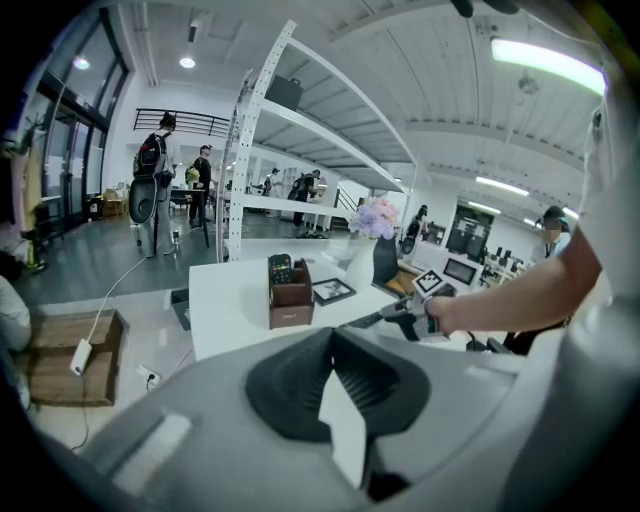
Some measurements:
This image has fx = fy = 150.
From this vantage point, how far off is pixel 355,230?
The camera is 48.8 centimeters from pixel 355,230.
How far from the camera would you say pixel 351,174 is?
I'd estimate 152.3 centimeters.
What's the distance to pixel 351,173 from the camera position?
I'd estimate 147.4 centimeters.
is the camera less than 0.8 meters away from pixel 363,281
Yes
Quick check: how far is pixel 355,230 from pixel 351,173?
My estimate is 126.0 centimeters.
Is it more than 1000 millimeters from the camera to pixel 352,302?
No
